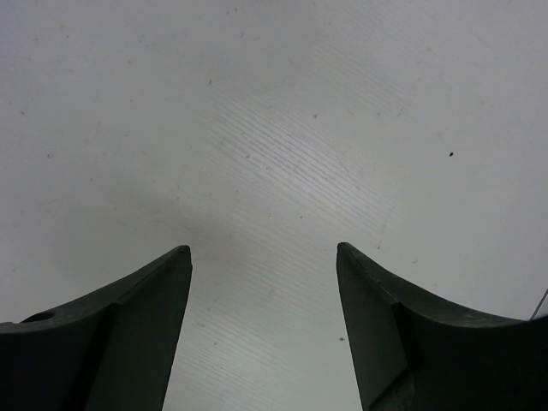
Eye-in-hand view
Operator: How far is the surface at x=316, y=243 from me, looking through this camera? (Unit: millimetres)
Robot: 285 millimetres
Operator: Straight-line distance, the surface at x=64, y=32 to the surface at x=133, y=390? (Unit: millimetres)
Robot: 260 millimetres
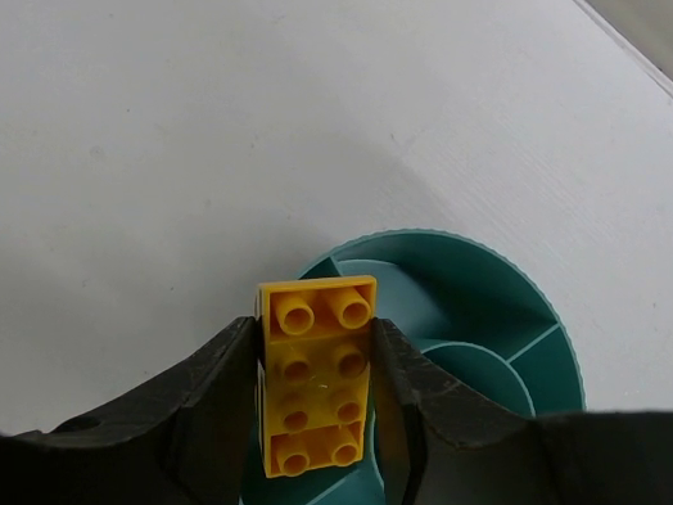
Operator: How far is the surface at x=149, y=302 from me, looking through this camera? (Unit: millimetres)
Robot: 256 millimetres
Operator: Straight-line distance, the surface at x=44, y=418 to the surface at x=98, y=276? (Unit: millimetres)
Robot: 72 millimetres
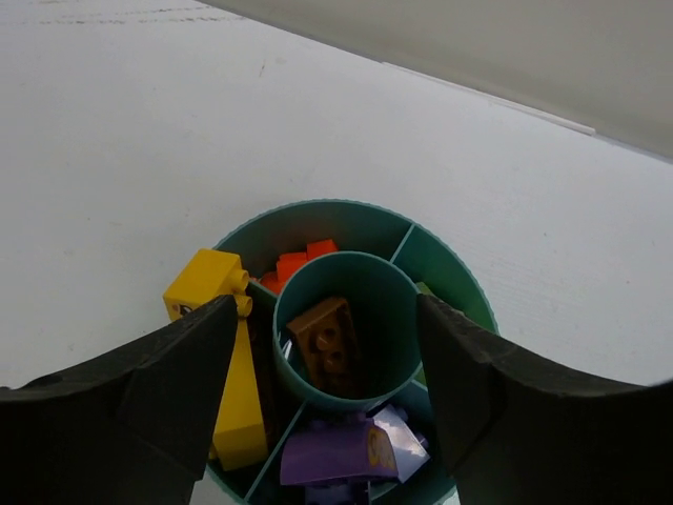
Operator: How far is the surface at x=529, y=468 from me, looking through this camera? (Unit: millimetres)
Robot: 65 millimetres
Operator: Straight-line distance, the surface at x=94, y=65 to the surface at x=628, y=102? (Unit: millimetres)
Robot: 513 millimetres
